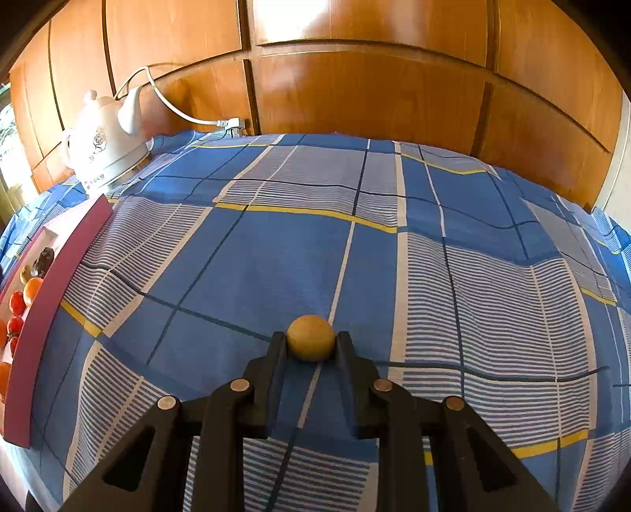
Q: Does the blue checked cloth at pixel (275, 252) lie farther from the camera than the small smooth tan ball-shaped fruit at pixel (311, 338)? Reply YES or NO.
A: YES
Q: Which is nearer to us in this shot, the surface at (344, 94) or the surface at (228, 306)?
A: The surface at (228, 306)
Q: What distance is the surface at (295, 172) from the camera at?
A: 24.5 centimeters
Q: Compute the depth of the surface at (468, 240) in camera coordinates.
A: 17.2 centimeters
